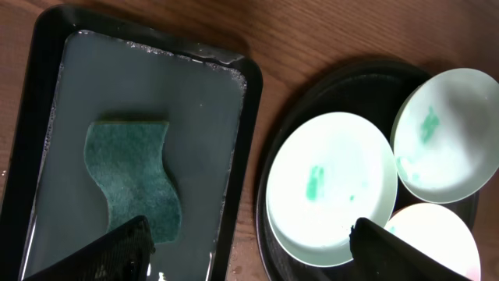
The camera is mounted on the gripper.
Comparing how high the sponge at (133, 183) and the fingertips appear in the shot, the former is higher.
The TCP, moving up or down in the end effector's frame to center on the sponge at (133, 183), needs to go 0.065 m down.
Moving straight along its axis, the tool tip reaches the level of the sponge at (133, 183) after 0.120 m.
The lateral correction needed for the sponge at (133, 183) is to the left.
